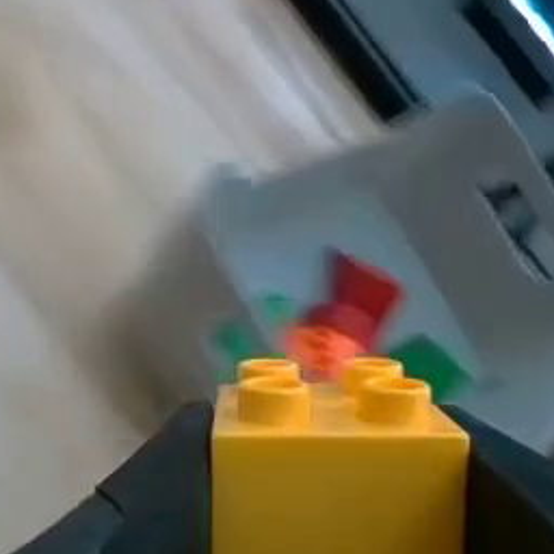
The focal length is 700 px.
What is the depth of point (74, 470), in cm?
23.4
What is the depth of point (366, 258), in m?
0.355
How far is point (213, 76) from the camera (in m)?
0.344
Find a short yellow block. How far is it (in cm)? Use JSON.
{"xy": [340, 470], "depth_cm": 8.8}
